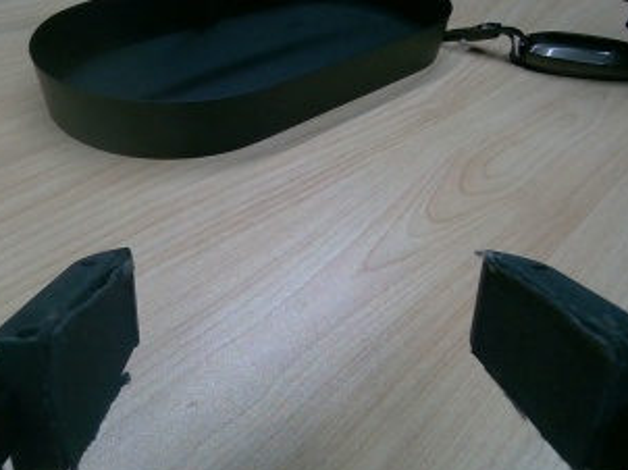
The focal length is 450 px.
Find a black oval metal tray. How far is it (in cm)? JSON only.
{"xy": [177, 77], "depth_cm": 28.6}
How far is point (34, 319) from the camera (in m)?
0.07
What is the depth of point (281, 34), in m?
0.34
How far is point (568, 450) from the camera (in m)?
0.07
